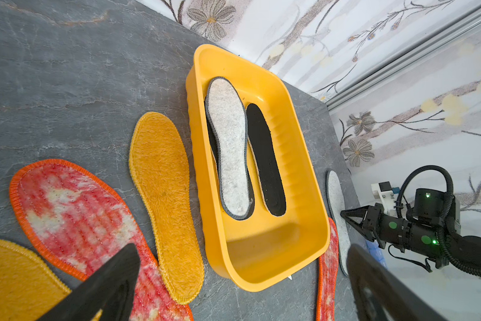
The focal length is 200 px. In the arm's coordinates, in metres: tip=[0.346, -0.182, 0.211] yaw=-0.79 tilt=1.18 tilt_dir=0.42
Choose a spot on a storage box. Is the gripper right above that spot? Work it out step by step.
Storage box: at (263, 256)
Going straight down, the gripper lands at: (129, 270)
Offset right in the picture ~ 0.195 m
Offset up in the picture ~ 0.022 m
Picture right, in the arm's axes = (cos(yaw), sin(yaw)) = (cos(-0.79), sin(-0.79)) = (0.704, -0.710)
Picture up, in the arm's axes = (-sin(yaw), cos(yaw)) = (0.710, 0.704)
Move = offset right * picture right + offset up * picture up = 0.195 * (0.704, -0.710) + 0.022 * (0.710, 0.704) = (0.153, -0.123) m
Target = tip + move = (0.346, -0.182) + (0.153, -0.123) = (0.499, -0.305) m
Length of the move = sqrt(0.153**2 + (-0.123)**2) = 0.196 m
Lined up (within 0.02 m)? 0.196 >= 0.02, so no
